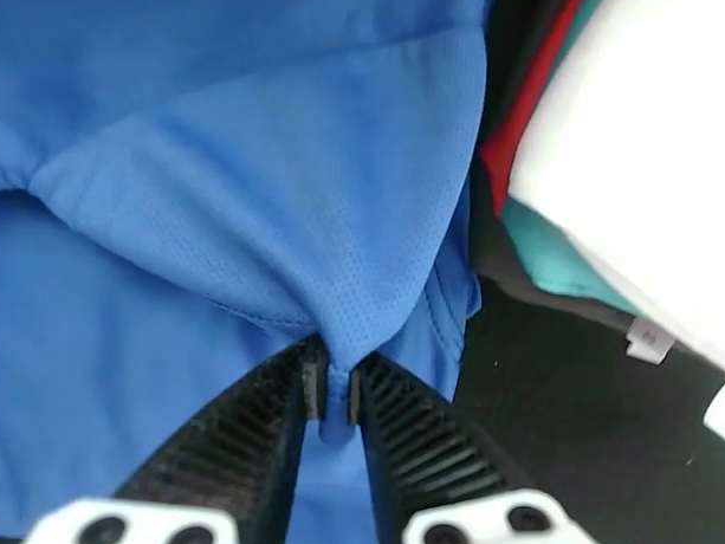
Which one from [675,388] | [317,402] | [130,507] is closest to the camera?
[130,507]

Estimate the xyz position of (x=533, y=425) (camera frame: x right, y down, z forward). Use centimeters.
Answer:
(7.2, 6.4, 22.8)

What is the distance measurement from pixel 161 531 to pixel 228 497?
0.043 feet

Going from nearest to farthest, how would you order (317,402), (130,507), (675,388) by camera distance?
1. (130,507)
2. (317,402)
3. (675,388)

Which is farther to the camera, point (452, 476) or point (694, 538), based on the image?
point (694, 538)

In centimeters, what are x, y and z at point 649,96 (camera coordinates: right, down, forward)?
(7.9, -4.9, 15.0)

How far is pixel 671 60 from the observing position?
149mm

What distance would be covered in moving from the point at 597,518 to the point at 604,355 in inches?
2.95

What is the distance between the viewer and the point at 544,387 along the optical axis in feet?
0.737

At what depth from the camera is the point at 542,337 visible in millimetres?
220

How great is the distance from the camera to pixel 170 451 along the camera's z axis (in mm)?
91

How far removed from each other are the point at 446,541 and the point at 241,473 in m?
0.034

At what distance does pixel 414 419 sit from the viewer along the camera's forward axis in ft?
0.338

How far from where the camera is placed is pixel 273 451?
0.312 ft

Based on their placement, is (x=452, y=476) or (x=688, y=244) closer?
(x=452, y=476)

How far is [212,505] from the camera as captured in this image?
8.2cm

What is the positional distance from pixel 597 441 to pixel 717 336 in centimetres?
10.3

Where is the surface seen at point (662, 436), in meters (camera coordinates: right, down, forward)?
(0.127, 0.070, 0.232)

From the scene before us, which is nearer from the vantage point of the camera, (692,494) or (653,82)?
(653,82)

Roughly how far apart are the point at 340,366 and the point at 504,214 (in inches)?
3.43

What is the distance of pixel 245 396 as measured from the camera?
107mm

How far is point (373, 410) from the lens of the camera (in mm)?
108
